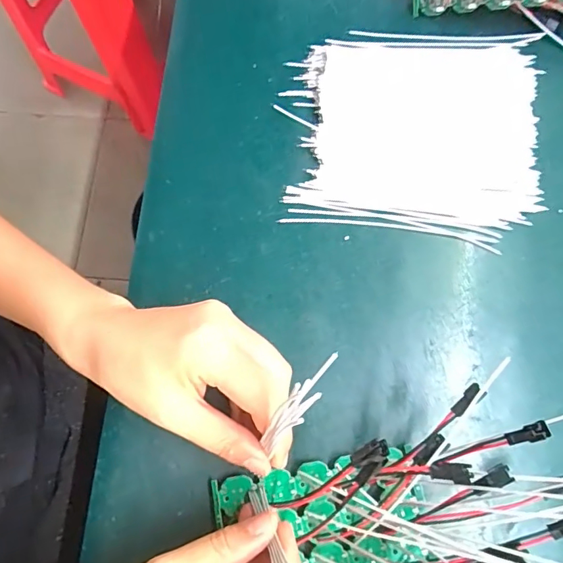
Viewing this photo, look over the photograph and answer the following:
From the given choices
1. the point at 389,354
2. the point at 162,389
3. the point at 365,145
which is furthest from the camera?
the point at 365,145

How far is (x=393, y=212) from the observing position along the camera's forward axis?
319 mm

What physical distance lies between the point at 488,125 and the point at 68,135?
1087 mm

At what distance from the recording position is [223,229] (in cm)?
31.9

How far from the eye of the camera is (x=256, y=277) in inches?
12.22

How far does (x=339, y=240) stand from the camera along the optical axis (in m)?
0.32

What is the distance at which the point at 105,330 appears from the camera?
255mm

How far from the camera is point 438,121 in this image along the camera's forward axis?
13.02 inches

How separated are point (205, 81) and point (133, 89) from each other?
73.9 cm

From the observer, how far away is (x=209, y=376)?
22.6 centimetres

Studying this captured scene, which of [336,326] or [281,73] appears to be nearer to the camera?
[336,326]

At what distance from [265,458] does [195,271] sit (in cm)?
13.1

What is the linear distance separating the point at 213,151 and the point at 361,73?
120 mm

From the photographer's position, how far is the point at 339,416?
290 millimetres

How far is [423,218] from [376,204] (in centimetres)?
3.3

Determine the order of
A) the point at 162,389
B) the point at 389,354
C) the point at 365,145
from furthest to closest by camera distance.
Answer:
the point at 365,145
the point at 389,354
the point at 162,389

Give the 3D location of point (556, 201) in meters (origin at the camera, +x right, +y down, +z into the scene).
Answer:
(0.186, -0.054, 0.318)

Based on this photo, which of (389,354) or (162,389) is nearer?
(162,389)

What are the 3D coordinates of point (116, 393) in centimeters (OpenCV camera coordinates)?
(-8.6, 5.9, 24.6)

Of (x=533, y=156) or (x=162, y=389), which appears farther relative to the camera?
(x=533, y=156)

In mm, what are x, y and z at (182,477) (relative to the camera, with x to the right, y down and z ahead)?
(-59, 117, 279)

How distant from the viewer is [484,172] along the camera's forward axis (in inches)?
12.71

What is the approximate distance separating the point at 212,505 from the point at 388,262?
18.5 cm
